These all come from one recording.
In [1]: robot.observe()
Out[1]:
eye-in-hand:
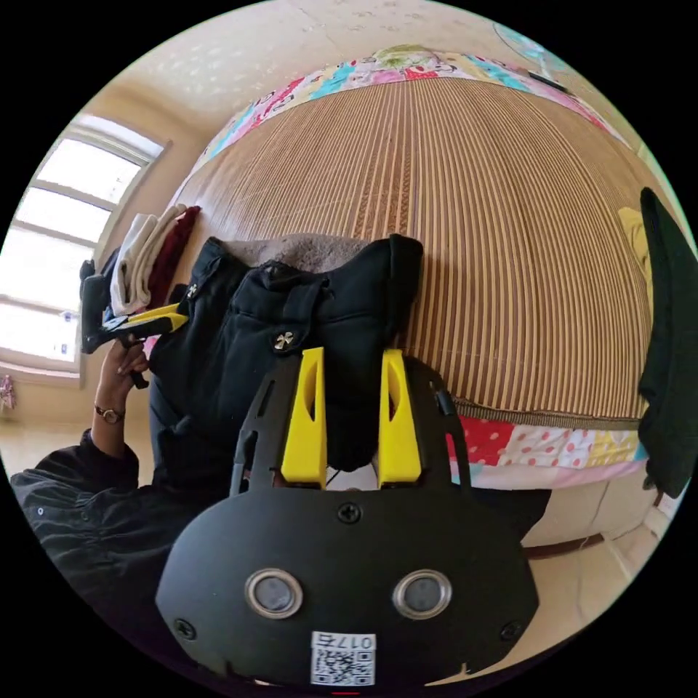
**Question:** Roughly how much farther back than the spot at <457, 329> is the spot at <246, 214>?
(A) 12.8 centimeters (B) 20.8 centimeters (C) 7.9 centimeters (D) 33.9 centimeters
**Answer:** A

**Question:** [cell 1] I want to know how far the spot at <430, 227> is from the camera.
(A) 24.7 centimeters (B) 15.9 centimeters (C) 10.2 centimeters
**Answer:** B

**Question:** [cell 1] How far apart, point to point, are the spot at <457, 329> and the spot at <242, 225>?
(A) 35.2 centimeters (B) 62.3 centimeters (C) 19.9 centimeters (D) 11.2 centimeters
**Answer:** A

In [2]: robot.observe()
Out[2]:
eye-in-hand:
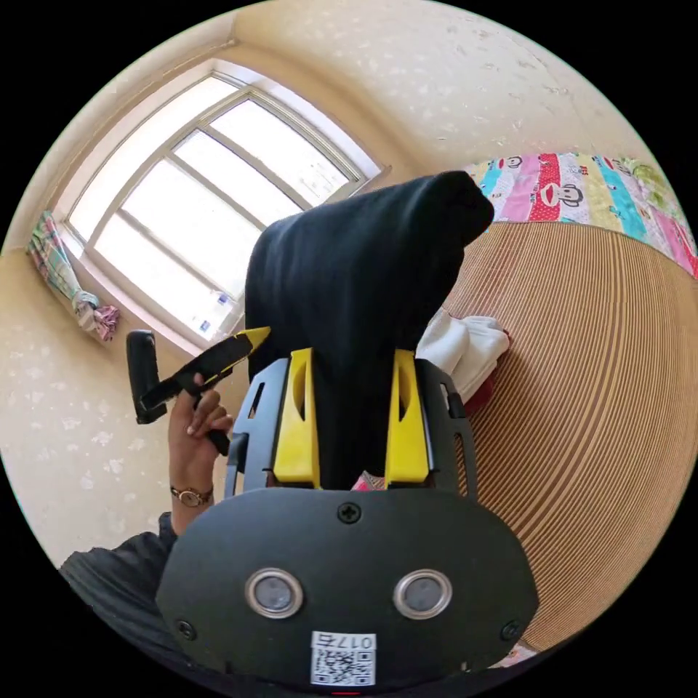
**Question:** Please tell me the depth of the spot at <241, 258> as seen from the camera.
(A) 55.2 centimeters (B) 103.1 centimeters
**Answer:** B

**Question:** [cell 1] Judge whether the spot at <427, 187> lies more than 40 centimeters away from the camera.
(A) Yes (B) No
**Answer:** B

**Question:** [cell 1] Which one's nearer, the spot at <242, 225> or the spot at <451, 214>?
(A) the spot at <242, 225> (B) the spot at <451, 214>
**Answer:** B

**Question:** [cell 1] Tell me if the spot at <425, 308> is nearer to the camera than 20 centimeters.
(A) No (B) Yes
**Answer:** B

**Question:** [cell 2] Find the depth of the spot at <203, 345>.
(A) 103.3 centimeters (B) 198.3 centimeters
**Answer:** A

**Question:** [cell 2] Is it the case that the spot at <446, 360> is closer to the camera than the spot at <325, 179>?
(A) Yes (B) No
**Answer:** A

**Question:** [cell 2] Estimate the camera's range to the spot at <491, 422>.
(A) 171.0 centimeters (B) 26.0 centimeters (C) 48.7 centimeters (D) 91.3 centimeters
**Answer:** B

